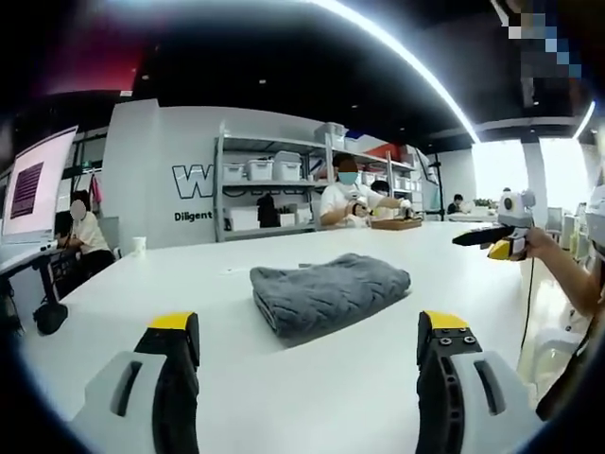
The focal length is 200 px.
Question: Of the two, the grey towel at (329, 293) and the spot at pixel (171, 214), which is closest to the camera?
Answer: grey towel at (329, 293)

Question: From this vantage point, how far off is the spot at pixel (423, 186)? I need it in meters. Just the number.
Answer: 4.29

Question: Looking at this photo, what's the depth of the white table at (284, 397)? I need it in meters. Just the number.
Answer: 0.12

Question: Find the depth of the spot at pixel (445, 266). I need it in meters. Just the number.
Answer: 0.41

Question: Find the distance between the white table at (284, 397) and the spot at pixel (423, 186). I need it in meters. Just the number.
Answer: 5.23

